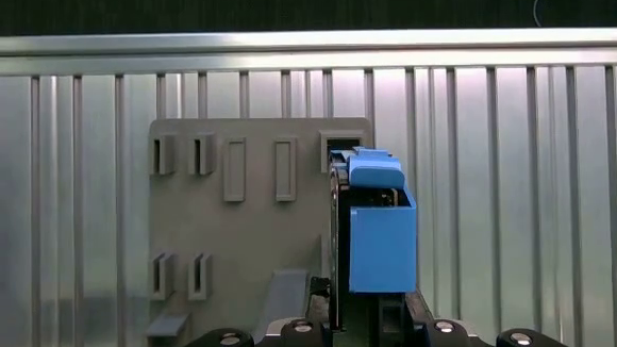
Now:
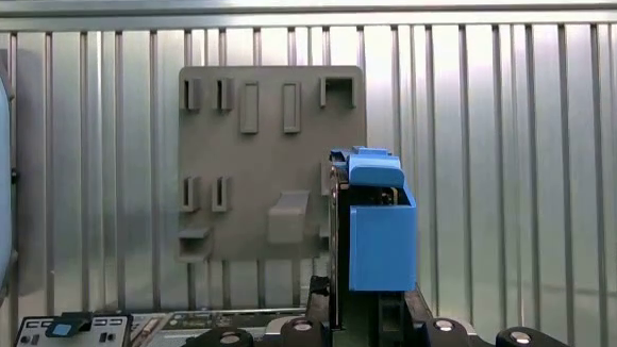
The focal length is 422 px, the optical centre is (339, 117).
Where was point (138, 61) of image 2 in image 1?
[101, 111]
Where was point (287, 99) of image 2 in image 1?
[280, 160]
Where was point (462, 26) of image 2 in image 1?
[490, 68]
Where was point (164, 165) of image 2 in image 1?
[132, 238]
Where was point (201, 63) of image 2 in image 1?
[177, 114]
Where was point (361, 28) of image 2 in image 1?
[369, 71]
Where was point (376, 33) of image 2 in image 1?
[387, 77]
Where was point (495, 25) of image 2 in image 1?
[530, 67]
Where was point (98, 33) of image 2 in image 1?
[53, 78]
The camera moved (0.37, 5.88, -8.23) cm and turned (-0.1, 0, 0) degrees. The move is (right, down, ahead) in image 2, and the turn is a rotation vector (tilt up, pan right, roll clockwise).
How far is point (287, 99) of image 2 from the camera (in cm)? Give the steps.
Match in image 1: (280, 160)
Lens distortion: small
Without the rotation = (280, 160) rotated by (0.1, 0, 0) degrees = (280, 159)
Shift in y = 159 − 99 = 60 px
Pixels from centre = 159 − 117 = 42 px
Depth = (focal length × move down − pixels from centre × move ahead) ÷ shift = (422 × 5.88 − 42 × (-8.23)) ÷ 60 = (2481.36 − (-345.66)) ÷ 60 = 2827.02 ÷ 60 = 47.1 cm
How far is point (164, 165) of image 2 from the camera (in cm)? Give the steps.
Match in image 1: (132, 238)
Lens distortion: small
Without the rotation = (132, 238) rotated by (0.1, 0, 0) degrees = (132, 237)
Shift in y = 237 − 165 = 72 px
Pixels from centre = 237 − 117 = 120 px
Depth = (focal length × move down − pixels from centre × move ahead) ÷ shift = (422 × 5.88 − 120 × (-8.23)) ÷ 72 = (2481.36 − (-987.6)) ÷ 72 = 3468.96 ÷ 72 = 48.2 cm
